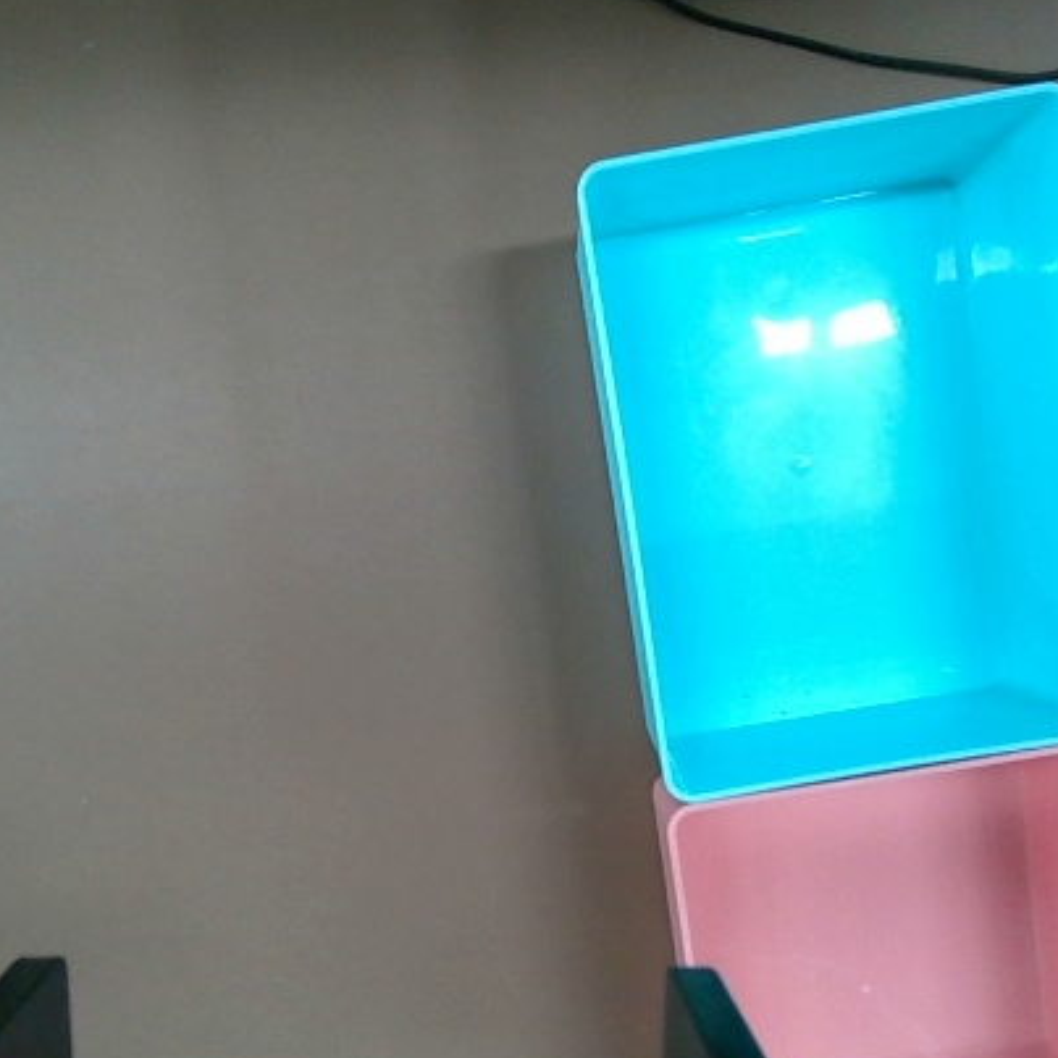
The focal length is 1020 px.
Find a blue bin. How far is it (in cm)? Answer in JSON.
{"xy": [846, 326], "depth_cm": 59.4}
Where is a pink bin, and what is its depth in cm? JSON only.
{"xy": [935, 943], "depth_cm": 62.0}
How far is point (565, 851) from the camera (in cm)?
62.2
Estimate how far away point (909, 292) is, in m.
0.591
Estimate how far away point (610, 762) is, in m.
0.616
